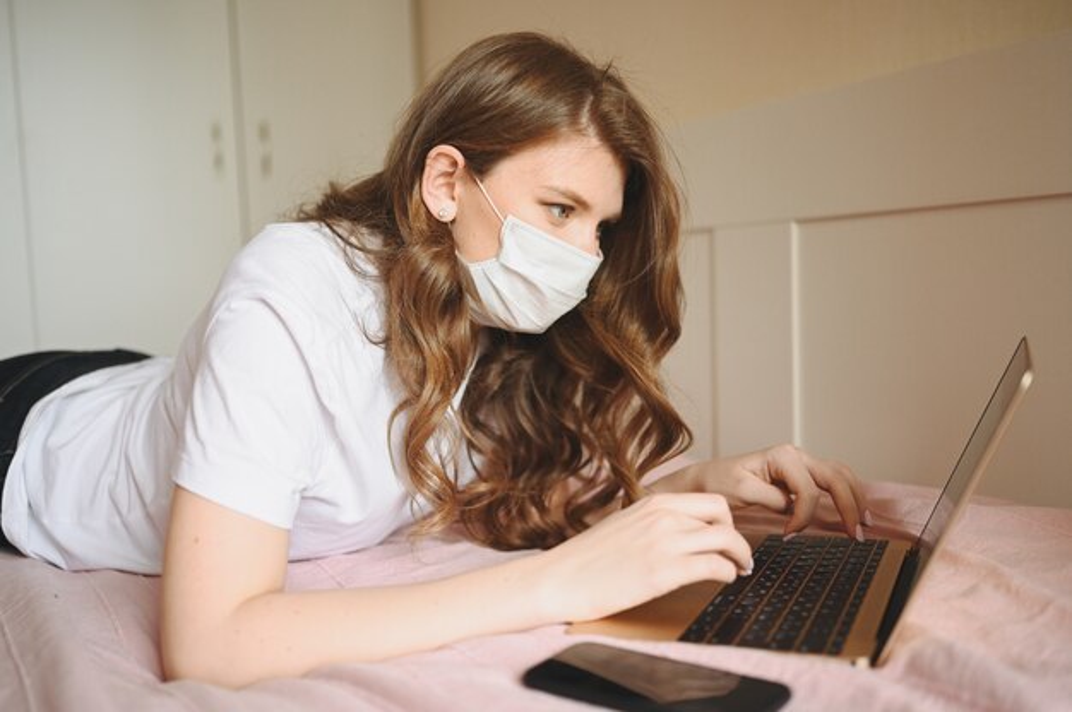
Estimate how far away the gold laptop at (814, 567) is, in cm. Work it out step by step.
Opposite edges: (569, 631), (1027, 342)
Physical size ≈ 41.7 cm
Size in pixels = √((1027 − 569)² + (631 − 342)²) = 542 px
Focal length ≈ 930 px
Depth = focal length × physical size ÷ size in pixels = 930 × 41.7 ÷ 542 = 71.6 cm
